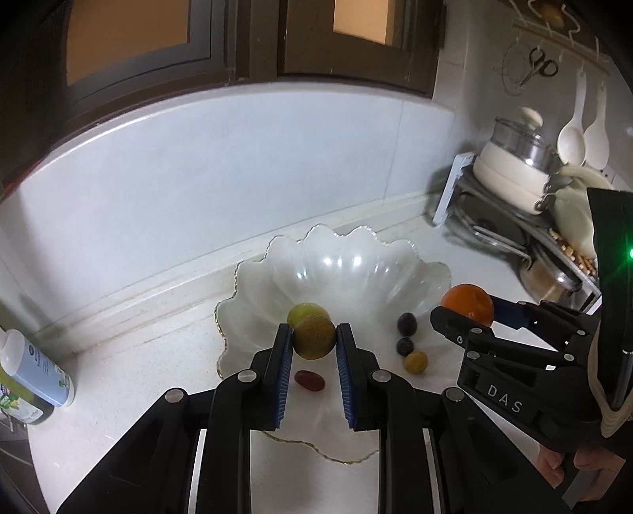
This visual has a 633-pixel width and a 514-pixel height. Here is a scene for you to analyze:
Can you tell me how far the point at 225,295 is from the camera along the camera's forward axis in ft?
1.071

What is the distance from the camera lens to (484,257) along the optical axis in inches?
16.48

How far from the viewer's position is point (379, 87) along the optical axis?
0.320 metres

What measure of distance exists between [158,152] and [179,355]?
9.12 inches

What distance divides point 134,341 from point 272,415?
12.16 inches

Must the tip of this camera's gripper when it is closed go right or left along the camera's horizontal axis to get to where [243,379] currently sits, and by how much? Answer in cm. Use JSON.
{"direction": "left", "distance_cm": 2.3}

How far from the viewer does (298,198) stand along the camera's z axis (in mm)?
319

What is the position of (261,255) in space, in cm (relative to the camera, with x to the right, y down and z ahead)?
(-6.8, -1.7, 31.1)

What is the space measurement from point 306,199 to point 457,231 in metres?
0.366

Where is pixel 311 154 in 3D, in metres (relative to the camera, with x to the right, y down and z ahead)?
(-0.002, -0.143, 0.284)

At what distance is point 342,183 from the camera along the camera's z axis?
0.342 metres

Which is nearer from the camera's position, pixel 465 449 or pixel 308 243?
pixel 465 449

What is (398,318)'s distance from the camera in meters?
0.282

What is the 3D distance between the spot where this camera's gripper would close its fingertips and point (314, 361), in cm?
14.3

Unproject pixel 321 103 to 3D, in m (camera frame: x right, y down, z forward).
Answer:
(0.008, -0.193, 0.238)

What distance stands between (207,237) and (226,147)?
0.372 ft

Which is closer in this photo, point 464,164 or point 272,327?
point 272,327

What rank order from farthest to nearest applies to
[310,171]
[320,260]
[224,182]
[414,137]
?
[414,137]
[320,260]
[310,171]
[224,182]

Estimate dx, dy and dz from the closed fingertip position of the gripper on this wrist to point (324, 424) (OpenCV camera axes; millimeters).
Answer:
(10, 112, 66)

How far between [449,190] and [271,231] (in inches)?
13.25

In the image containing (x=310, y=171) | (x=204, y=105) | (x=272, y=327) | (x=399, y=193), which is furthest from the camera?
(x=399, y=193)

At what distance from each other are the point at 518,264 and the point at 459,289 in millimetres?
432

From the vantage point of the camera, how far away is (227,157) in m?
0.228

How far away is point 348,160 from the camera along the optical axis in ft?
1.046

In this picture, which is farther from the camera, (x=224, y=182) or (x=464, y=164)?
(x=464, y=164)

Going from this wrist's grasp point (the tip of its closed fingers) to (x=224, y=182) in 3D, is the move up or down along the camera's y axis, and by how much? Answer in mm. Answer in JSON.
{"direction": "up", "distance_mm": 130}

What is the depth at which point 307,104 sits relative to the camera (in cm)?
23.1
